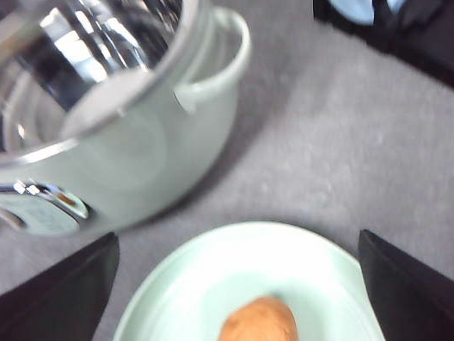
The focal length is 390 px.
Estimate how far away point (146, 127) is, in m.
0.243
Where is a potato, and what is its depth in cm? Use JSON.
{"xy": [256, 337], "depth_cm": 22.4}
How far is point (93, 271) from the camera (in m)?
0.103
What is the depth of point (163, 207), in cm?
30.9
